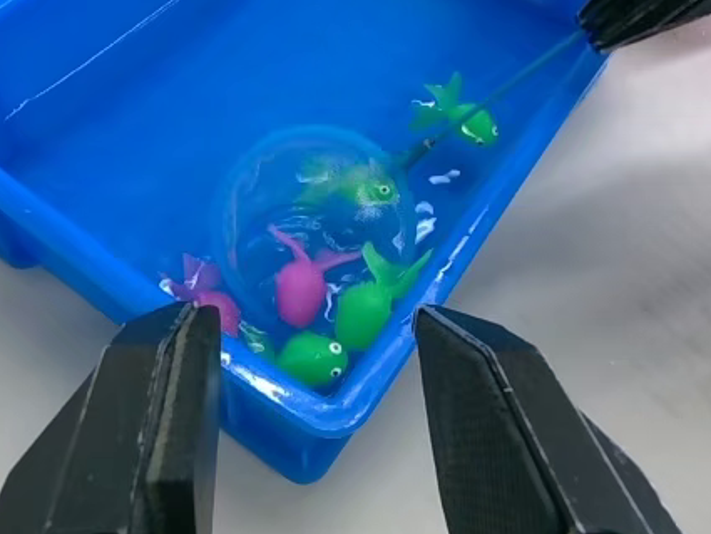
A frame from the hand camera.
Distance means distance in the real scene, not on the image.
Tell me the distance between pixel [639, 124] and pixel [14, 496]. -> 33.9 cm.
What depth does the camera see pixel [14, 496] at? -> 5.8 cm.
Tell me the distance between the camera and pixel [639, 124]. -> 33.5 cm.
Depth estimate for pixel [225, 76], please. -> 28.9 cm.
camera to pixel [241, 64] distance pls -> 29.3 cm.
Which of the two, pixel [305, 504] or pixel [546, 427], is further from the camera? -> Pixel [305, 504].
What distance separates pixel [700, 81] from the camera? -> 35.7 cm.
